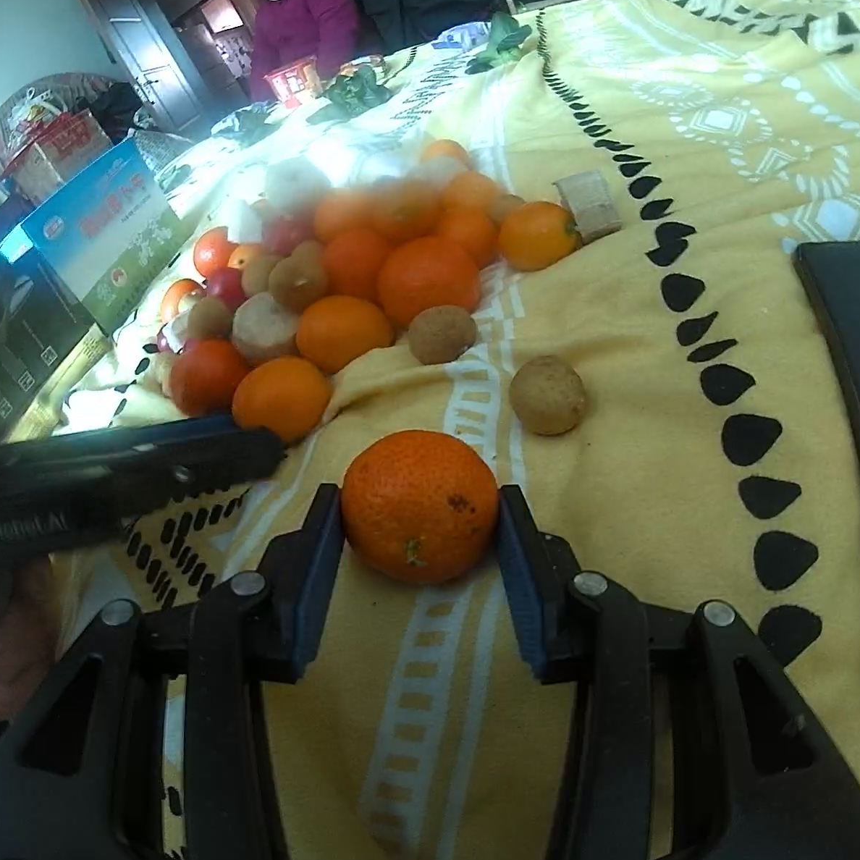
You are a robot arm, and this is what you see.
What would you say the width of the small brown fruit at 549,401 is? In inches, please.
approximately 0.9 inches
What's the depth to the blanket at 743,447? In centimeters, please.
approximately 9.3 centimeters
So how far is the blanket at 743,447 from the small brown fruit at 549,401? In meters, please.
approximately 0.060 meters
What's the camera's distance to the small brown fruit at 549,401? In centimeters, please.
approximately 12.9 centimeters
